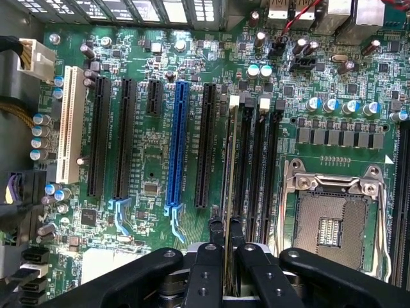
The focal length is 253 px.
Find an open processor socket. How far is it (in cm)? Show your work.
Location: (333, 225)
Endpoints: (278, 212), (386, 223)
Apparent size = √((386 − 278)² + (223 − 212)²) = 109 px
Actual size ≈ 7.6 cm
Distance from the camera = focal length × actual size / apparent size = 253 × 7.6 / 109 = 17.6 cm
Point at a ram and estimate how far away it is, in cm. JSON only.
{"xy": [230, 160], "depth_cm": 18.5}
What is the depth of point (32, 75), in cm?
18.2
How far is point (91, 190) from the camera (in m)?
0.19
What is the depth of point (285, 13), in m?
0.17
